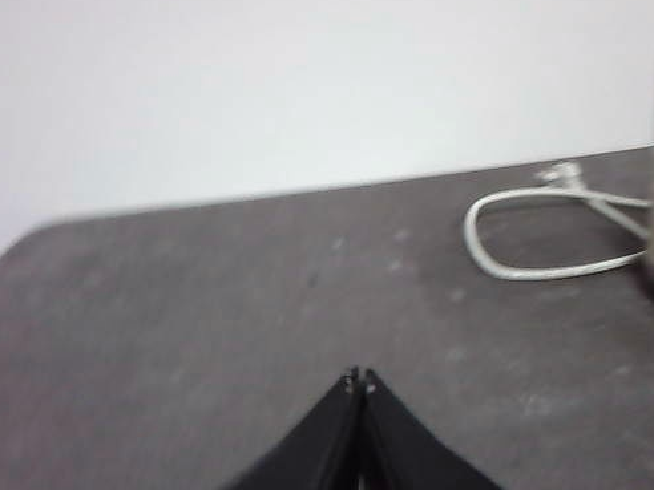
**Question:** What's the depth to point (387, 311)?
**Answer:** 47.1 centimeters

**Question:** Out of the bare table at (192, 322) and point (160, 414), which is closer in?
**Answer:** point (160, 414)

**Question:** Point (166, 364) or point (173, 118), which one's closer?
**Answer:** point (166, 364)

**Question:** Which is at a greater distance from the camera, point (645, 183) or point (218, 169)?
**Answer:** point (218, 169)

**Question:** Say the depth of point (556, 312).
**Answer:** 43.7 centimeters

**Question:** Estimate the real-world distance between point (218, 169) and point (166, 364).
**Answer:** 38.6 centimeters

